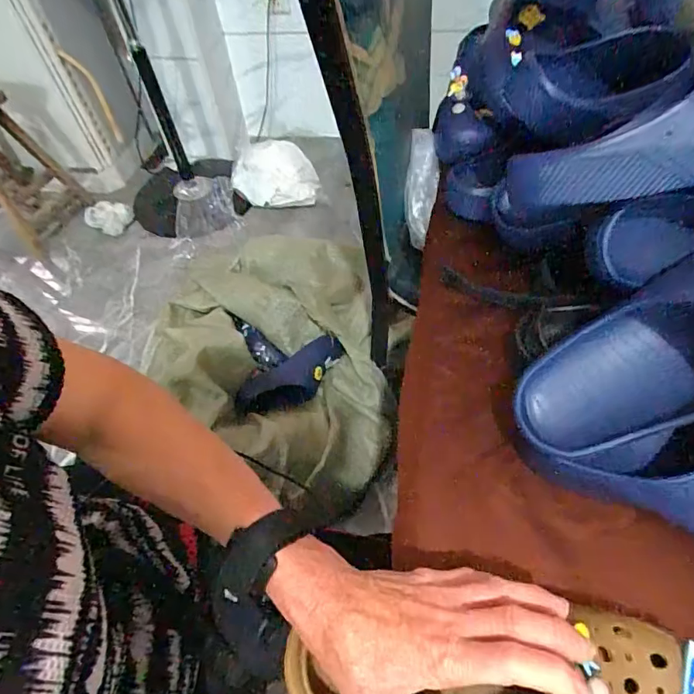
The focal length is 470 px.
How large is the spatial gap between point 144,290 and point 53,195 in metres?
0.563

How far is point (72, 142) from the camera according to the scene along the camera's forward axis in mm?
1634

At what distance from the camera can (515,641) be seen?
256 millimetres

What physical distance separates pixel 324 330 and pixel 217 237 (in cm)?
67.8

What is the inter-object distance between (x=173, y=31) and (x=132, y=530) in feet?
5.226

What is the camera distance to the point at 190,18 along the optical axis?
4.577 ft

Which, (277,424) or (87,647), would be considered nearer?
(87,647)

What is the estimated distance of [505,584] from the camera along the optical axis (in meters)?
0.298

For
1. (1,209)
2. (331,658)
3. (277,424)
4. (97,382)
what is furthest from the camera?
(1,209)

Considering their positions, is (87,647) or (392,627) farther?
(392,627)

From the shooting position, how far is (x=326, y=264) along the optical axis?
1.206 m

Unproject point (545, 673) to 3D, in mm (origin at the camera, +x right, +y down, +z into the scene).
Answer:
(102, 168, 241)

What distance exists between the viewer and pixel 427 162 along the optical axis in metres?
0.704

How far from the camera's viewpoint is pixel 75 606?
0.719ft

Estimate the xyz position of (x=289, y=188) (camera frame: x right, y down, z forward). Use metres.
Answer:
(-0.191, -0.525, 1.551)

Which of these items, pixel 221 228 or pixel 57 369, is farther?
pixel 221 228

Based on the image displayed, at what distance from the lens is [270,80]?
5.822 feet

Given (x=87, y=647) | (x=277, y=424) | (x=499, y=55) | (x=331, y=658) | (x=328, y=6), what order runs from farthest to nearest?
(x=277, y=424), (x=499, y=55), (x=328, y=6), (x=331, y=658), (x=87, y=647)

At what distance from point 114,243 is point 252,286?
70.1cm

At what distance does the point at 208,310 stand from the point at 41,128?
1096 millimetres

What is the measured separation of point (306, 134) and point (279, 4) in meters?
0.484

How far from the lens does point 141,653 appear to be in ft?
1.182

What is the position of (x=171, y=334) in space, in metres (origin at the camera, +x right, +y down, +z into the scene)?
(-0.388, -0.027, 1.035)
